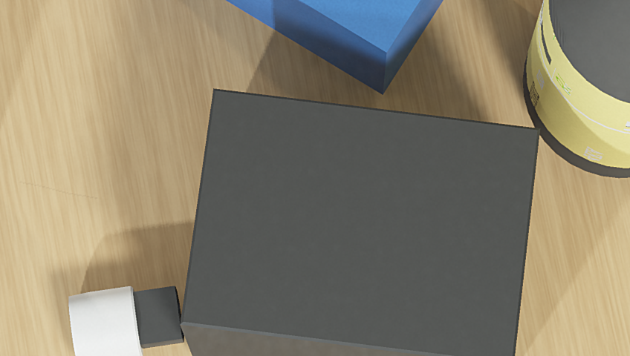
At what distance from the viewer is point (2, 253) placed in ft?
2.44

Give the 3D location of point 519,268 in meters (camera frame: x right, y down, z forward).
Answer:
(0.057, 0.025, 0.673)

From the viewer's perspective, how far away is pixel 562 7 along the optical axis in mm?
647

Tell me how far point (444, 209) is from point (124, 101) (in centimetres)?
12.6

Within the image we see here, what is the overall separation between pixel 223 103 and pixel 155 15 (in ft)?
0.28

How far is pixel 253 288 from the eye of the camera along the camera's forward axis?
2.206 ft

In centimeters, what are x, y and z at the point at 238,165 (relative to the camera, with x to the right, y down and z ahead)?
(-2.1, -0.3, 68.0)

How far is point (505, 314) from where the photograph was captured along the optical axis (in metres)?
0.67

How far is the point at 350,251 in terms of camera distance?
0.67 m

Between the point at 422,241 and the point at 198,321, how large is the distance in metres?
0.07

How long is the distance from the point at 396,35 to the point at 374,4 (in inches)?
0.45

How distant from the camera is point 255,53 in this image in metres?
0.76

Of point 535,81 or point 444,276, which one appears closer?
point 444,276

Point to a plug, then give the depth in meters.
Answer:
(125, 320), 0.719 meters

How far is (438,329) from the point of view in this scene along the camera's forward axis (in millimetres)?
670

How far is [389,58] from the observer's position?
717mm
